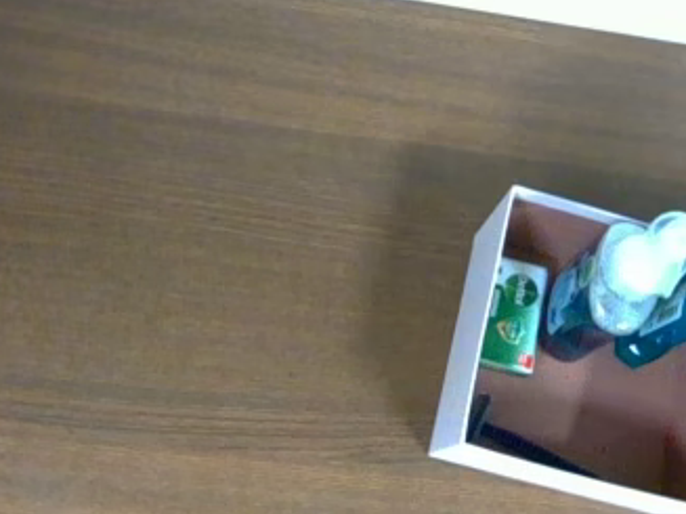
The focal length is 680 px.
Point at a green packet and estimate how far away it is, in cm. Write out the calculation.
Pixel: (519, 284)
Edges: (505, 371), (527, 262)
Span in the image = √((527 - 505)² + (371 - 262)²) = 111 px
Real span ≈ 9.0 cm
Depth = focal length · real span / span in the image = 680 · 9.0 / 111 = 55.1 cm
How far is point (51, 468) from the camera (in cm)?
48.9
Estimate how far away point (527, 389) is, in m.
0.547
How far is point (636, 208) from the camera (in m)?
0.599
